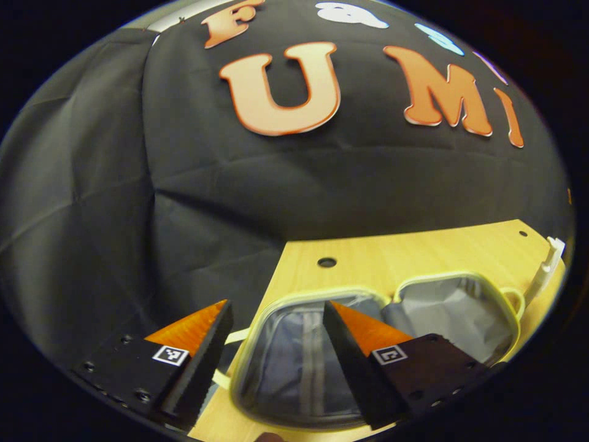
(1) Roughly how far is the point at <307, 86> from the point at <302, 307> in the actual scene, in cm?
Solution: Roughly 53.1 centimetres in a straight line.
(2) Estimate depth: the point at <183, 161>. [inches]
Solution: I'd estimate 18.0 inches.
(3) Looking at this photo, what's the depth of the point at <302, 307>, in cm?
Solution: 30.0 centimetres.
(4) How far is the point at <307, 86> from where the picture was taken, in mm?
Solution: The depth is 358 millimetres.
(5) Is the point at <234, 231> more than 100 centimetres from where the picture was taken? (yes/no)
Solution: No
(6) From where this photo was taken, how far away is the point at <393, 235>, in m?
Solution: Approximately 0.584 metres.
